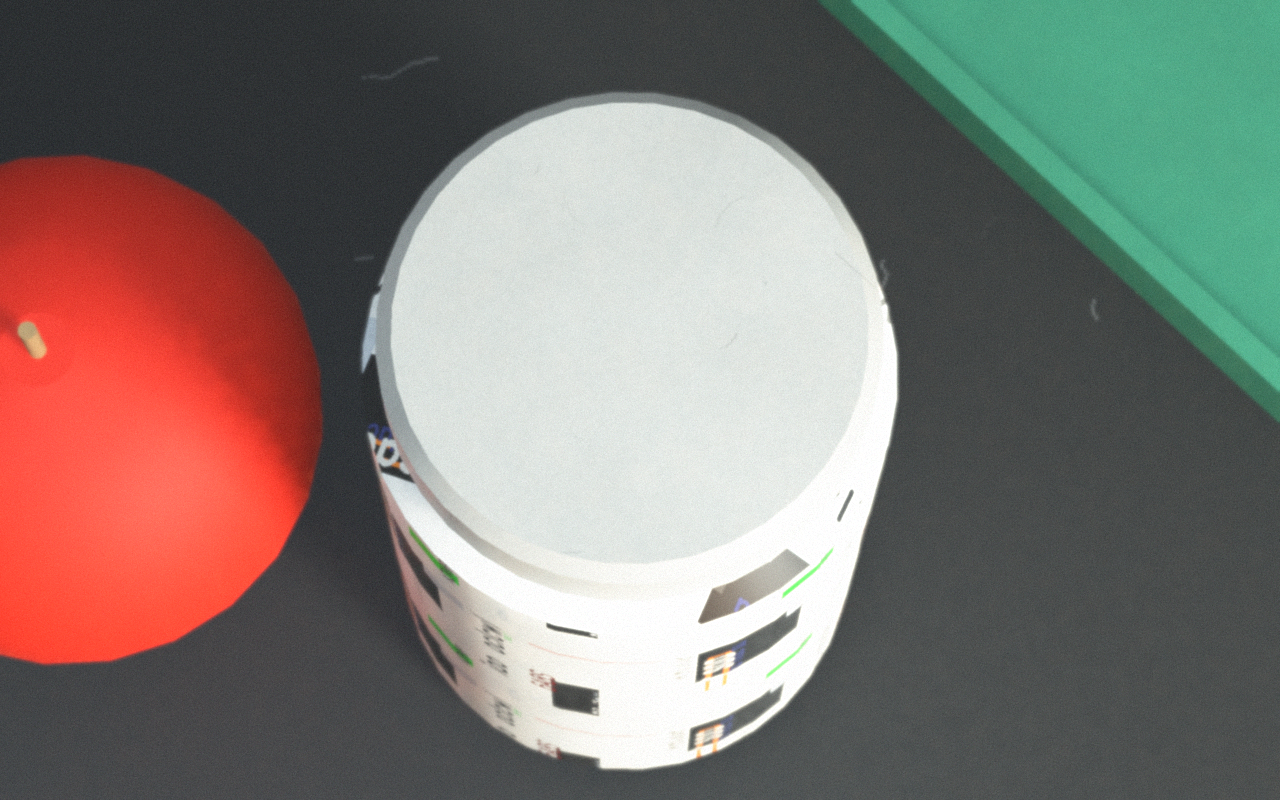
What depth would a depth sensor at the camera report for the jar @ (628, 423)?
50.2 centimetres
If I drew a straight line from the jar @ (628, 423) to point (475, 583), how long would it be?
3.1 centimetres
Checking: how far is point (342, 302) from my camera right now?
64.1 centimetres
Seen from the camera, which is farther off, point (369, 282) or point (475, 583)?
point (369, 282)
